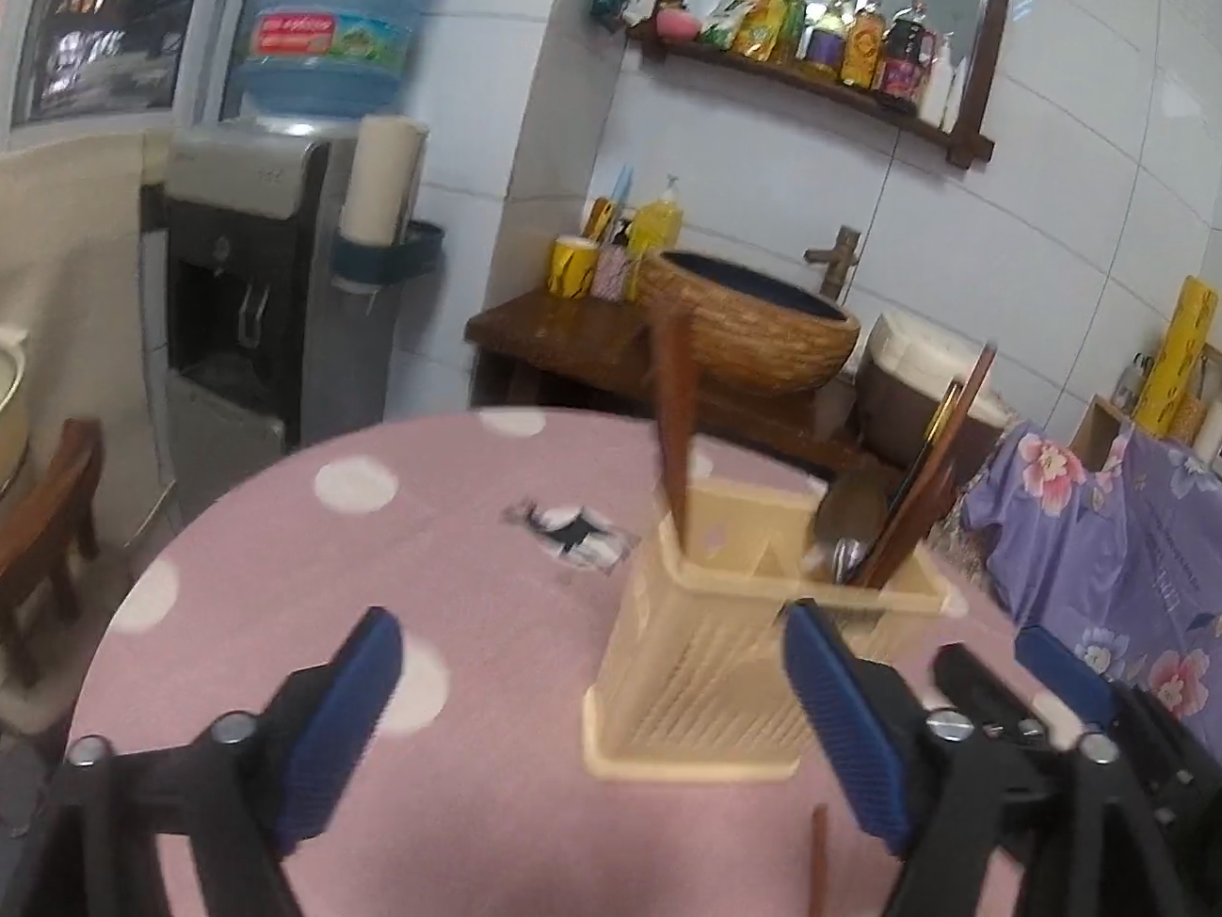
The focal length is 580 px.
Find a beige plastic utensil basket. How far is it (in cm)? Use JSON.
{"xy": [693, 700], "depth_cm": 24.7}
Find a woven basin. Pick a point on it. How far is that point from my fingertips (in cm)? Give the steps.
Where the fingertips would meet: at (591, 606), depth ≈ 13.1 cm
Woven basin: at (766, 334), depth ≈ 76.7 cm
Forward = object depth - fingertip depth = 76.7 - 13.1 = 63.6 cm
Right of the fingertips ≈ 24.2 cm
Down from the fingertips ≈ -20.2 cm
Straight-line distance = sqrt(forward^2 + right^2 + down^2) = sqrt(63.6^2 + 24.2^2 + (-20.2)^2) = 71.0 cm
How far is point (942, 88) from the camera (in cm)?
78.2
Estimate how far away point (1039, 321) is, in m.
0.972
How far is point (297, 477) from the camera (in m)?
0.427
